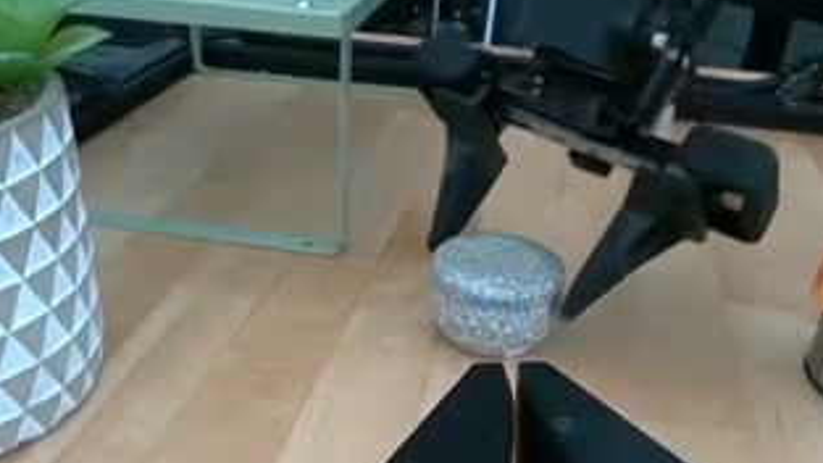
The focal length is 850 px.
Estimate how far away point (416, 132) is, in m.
0.64
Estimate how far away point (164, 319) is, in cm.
40.1
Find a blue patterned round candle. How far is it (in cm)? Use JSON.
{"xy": [498, 277], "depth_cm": 37.8}
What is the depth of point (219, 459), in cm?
31.9
